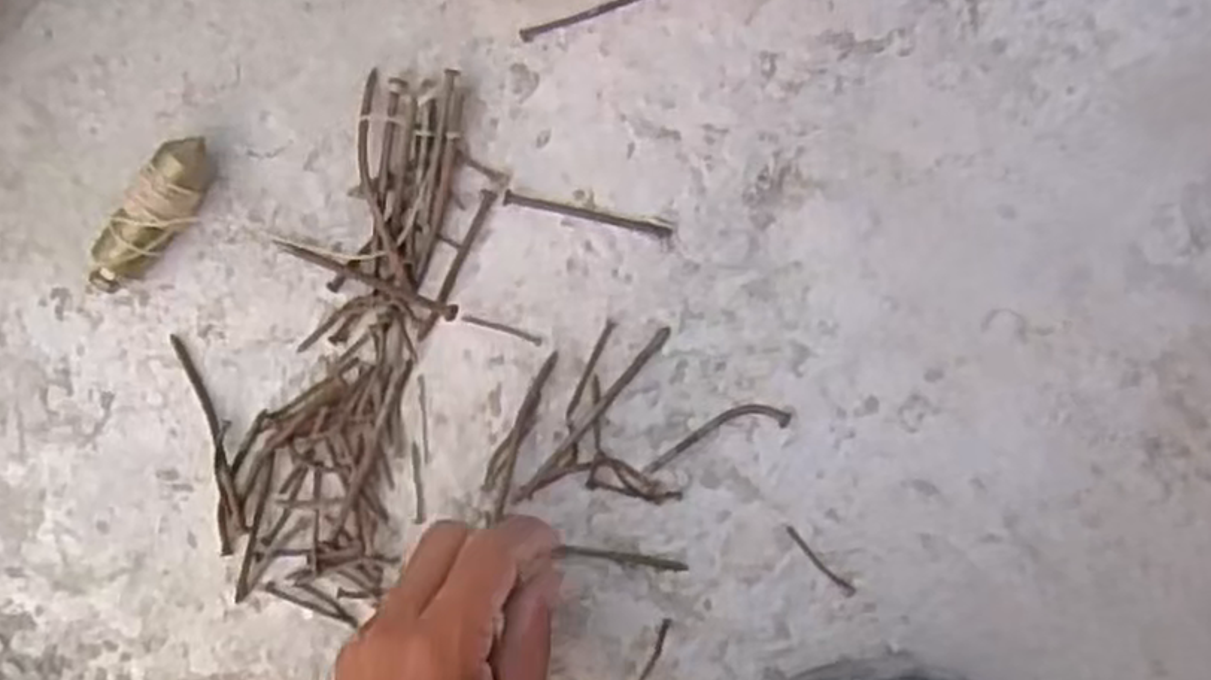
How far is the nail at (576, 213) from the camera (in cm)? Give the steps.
Opposite edges: (501, 196), (674, 233)
Actual size ≈ 7.7 cm
Size in the image = √((674 − 501)² + (233 − 196)²) = 177 px
Focal length ≈ 1090 px
Depth = focal length × actual size ÷ size in the image = 1090 × 7.7 ÷ 177 = 47.4 cm
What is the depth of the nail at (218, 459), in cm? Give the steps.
Opposite edges: (179, 335), (233, 553)
Actual size ≈ 10.5 cm
Size in the image = √((233 − 179)² + (553 − 335)²) = 225 px
Depth = focal length × actual size ÷ size in the image = 1090 × 10.5 ÷ 225 = 50.9 cm
